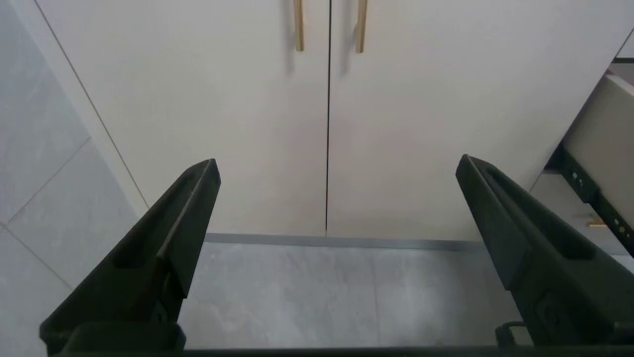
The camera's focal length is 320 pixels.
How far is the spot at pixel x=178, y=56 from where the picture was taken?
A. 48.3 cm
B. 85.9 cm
A
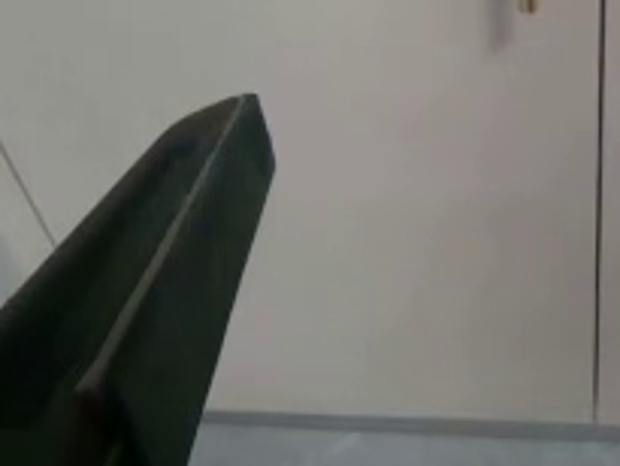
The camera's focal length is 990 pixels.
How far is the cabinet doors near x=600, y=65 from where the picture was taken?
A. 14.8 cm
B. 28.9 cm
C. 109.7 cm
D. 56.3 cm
D
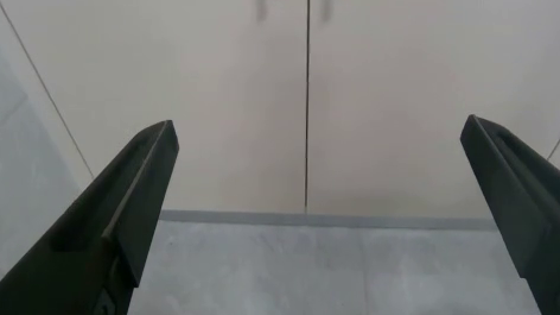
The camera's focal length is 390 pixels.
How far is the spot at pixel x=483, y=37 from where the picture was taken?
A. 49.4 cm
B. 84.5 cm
A
